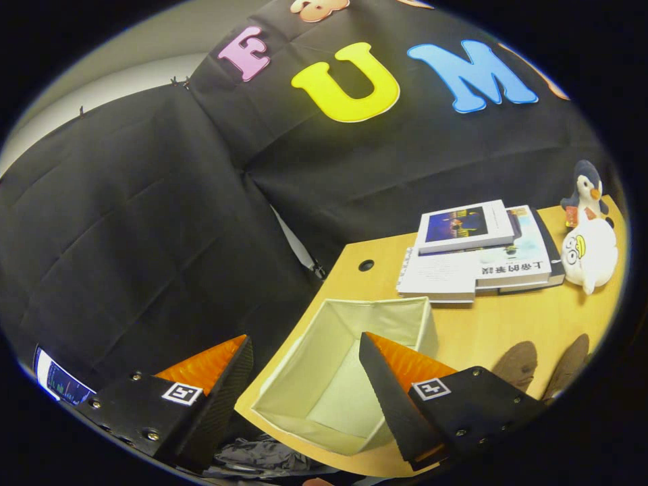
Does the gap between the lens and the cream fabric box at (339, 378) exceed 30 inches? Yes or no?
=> No.
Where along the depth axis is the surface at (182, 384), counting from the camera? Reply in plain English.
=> Its depth is about 2.3 inches.
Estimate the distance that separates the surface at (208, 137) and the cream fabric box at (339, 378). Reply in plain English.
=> The distance is about 42.1 inches.
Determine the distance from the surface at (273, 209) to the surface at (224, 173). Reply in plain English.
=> Just about 12.1 inches.
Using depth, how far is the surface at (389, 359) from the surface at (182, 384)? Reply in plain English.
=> 4.0 inches
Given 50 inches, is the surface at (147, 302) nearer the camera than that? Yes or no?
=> Yes.
